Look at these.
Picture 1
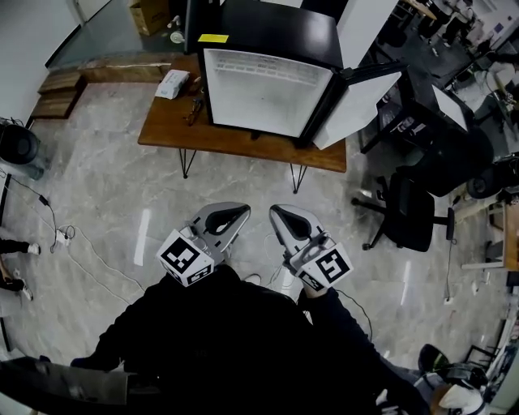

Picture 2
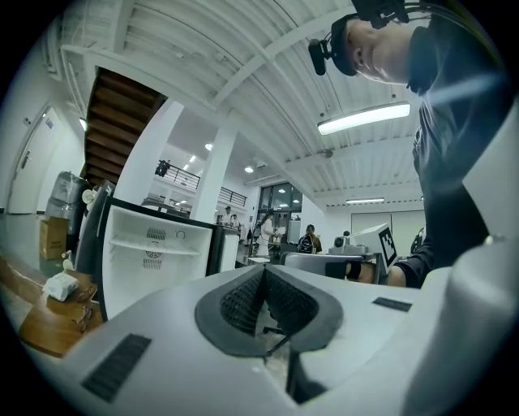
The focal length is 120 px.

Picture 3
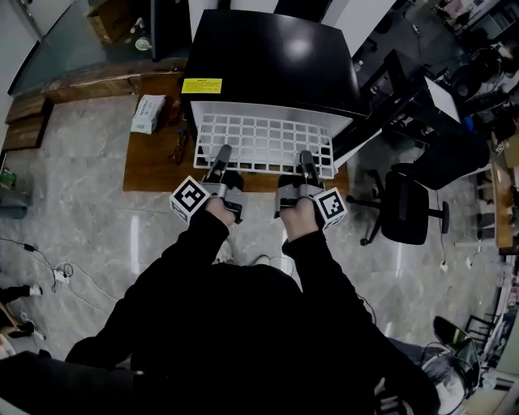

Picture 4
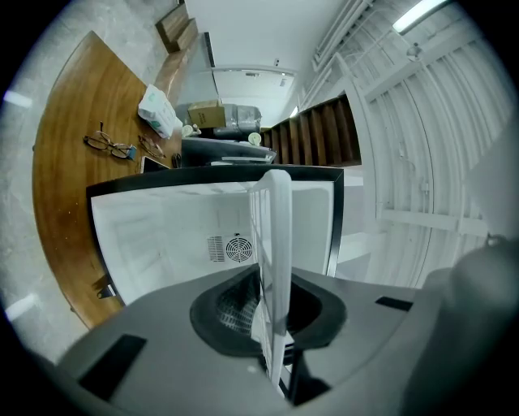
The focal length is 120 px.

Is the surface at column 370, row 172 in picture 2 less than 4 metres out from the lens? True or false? True
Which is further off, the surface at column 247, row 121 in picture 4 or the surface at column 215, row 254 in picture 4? The surface at column 247, row 121 in picture 4
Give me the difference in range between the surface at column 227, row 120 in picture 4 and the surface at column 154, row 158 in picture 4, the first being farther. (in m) About 1.56 metres
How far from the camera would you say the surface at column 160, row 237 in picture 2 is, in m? About 0.50 metres
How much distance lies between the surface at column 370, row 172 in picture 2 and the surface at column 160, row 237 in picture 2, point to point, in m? About 3.89 metres
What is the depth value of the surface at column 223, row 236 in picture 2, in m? About 0.51 metres
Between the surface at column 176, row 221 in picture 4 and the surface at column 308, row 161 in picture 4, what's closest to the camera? The surface at column 176, row 221 in picture 4
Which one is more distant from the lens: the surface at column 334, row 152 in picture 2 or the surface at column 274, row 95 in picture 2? The surface at column 334, row 152 in picture 2
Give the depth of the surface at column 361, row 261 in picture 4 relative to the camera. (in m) About 1.45 metres
